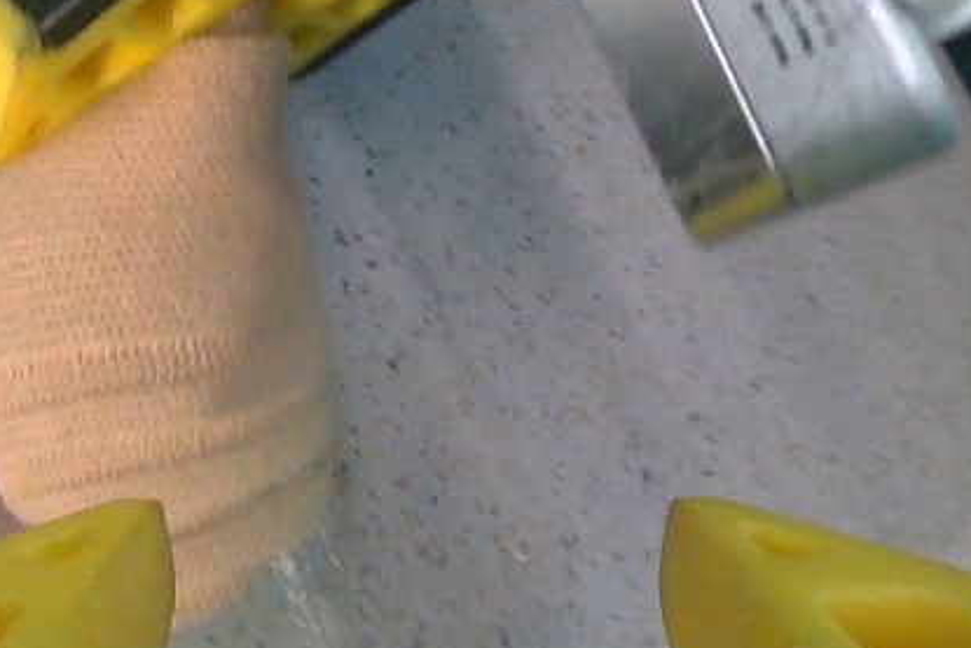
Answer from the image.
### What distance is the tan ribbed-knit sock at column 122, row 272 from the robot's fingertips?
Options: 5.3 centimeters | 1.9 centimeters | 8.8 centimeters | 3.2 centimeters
5.3 centimeters

